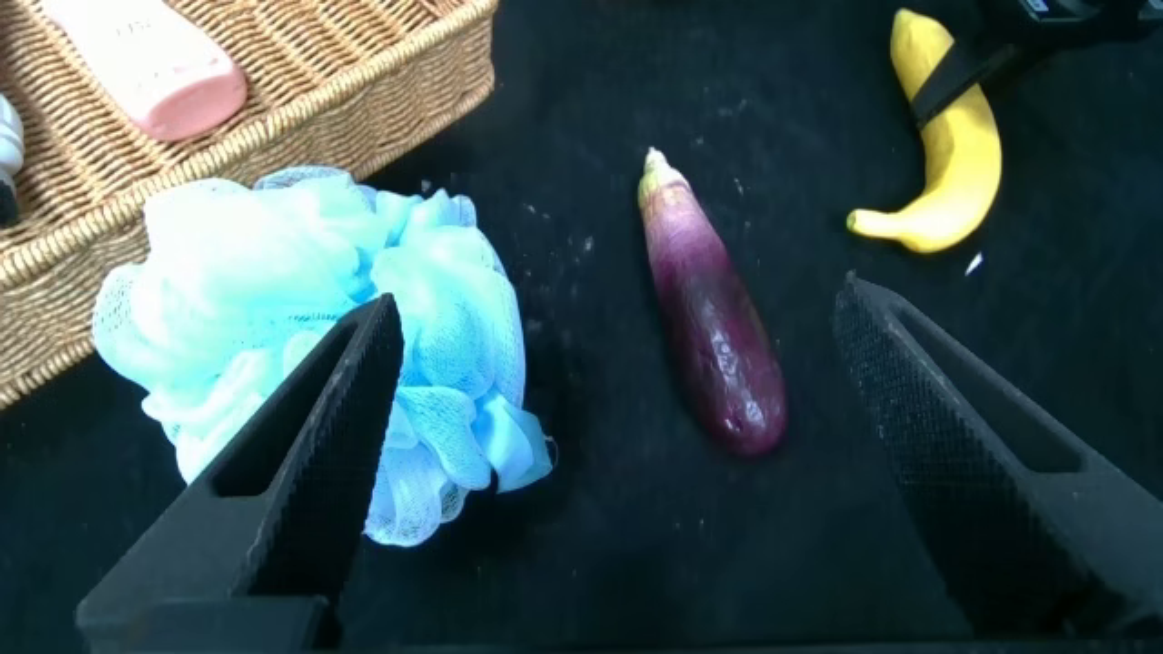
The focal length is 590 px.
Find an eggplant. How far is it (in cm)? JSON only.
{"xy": [716, 335], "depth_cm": 26.4}
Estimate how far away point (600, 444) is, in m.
0.27
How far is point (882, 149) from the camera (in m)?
0.36
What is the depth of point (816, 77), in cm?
38.0
